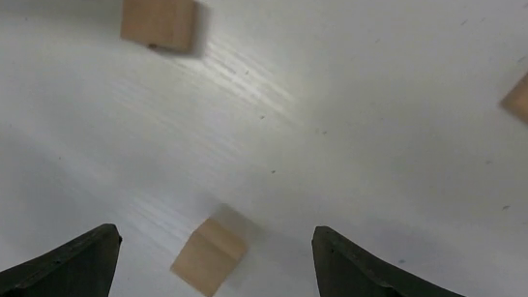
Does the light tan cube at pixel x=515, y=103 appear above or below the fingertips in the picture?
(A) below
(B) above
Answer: (B) above
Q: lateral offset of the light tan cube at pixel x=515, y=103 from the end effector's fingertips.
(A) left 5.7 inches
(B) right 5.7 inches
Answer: (B) right 5.7 inches
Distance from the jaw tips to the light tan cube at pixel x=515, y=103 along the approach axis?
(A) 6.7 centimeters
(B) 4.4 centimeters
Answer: (A) 6.7 centimeters
